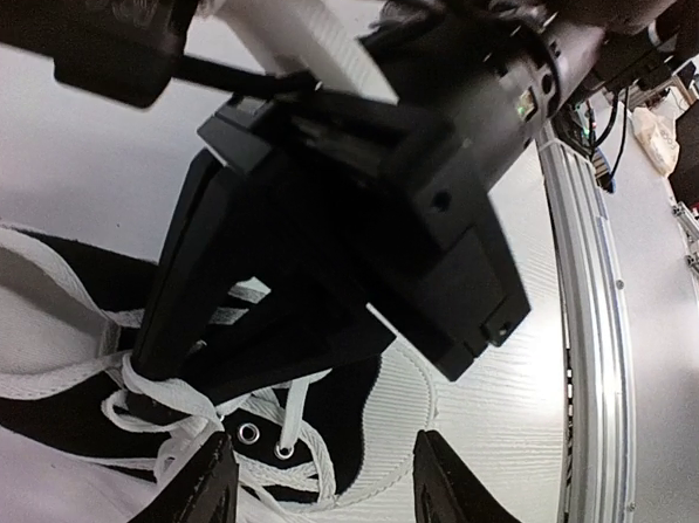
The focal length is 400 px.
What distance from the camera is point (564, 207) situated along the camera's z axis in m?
0.392

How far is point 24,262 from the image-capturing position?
0.118 m

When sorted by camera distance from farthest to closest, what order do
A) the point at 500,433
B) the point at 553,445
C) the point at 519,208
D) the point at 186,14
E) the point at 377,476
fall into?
the point at 519,208
the point at 553,445
the point at 500,433
the point at 377,476
the point at 186,14

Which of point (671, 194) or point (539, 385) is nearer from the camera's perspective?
point (539, 385)

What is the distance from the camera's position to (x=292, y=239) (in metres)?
0.081

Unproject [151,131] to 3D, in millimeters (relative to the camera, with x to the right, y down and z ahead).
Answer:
(-114, -74, 202)

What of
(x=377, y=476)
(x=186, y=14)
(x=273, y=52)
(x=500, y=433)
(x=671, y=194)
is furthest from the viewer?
(x=671, y=194)

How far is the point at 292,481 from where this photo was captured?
0.461 feet

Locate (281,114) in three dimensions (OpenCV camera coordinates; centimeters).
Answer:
(-1.6, -3.6, 9.2)

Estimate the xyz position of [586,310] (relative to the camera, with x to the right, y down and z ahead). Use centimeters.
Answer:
(23.1, 4.9, 34.2)

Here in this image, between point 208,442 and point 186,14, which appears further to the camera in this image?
point 208,442

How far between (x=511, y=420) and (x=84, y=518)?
0.270 meters

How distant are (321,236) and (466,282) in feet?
0.102

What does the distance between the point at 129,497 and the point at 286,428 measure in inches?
3.37

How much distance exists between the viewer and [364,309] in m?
0.101

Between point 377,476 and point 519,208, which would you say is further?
point 519,208

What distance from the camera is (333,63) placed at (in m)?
0.068

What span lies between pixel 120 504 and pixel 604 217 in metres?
0.531

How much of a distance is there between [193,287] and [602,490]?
394mm

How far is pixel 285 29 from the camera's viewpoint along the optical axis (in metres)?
0.066

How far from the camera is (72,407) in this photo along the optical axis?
0.101 metres

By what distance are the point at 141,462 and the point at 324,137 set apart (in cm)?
12.0

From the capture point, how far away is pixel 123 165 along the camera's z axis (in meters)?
0.188
